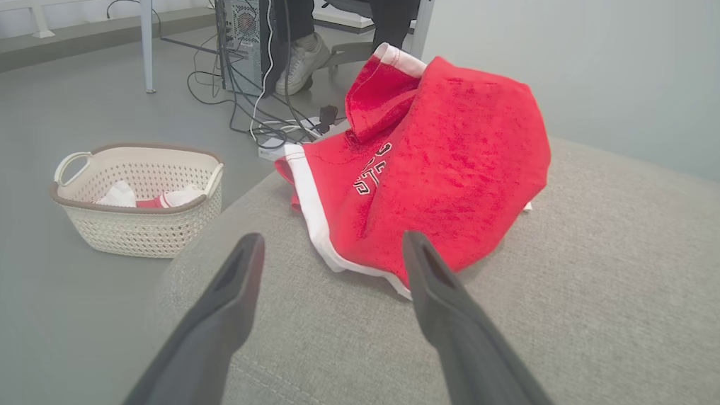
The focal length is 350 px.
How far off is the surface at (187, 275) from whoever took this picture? 247 millimetres
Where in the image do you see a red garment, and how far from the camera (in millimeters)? (437, 167), 244 millimetres
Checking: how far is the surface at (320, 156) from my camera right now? 323 millimetres
